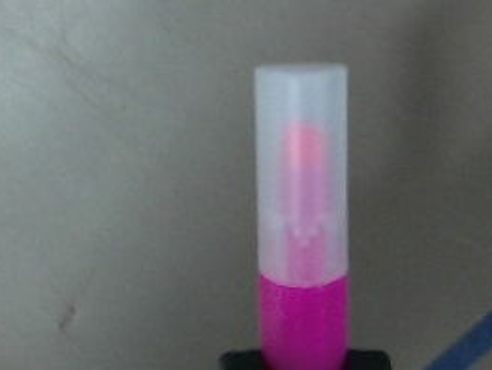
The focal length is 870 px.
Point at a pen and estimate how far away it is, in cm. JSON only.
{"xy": [299, 98], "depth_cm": 15.6}
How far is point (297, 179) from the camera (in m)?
0.16
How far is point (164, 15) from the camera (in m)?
0.27
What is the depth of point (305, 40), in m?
0.27
